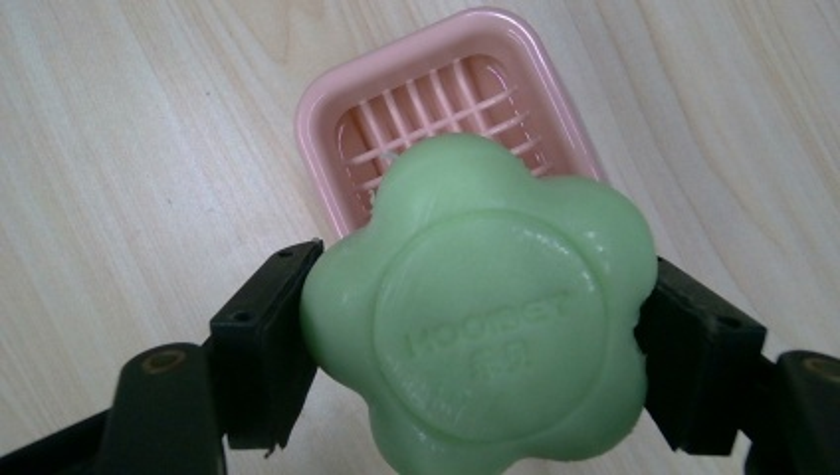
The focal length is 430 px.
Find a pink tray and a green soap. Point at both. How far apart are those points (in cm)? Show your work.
Pink tray: pixel (327, 109), depth ≈ 13.7 cm
Green soap: pixel (480, 317), depth ≈ 6.8 cm
Gap in the image plane ≈ 6.6 cm
Depth gap = 13.7 − 6.8 = 6.9 cm
Distance = √(gap in the image plane² + depth gap²) = √(6.6² + 6.9²) = 9.5 cm
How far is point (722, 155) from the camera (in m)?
0.163
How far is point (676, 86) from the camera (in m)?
0.163
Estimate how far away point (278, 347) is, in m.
0.072
